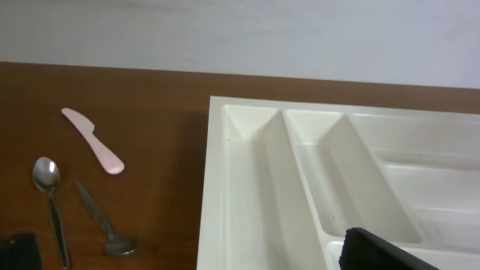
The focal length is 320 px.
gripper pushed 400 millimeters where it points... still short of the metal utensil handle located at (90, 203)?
No

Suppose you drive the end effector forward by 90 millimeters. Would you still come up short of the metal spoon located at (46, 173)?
Yes

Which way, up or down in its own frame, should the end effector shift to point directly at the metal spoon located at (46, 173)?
Down

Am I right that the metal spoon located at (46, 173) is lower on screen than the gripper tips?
No

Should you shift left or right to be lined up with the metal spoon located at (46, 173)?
Left

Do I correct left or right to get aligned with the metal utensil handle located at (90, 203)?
Left

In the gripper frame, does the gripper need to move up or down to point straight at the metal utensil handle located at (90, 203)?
Down

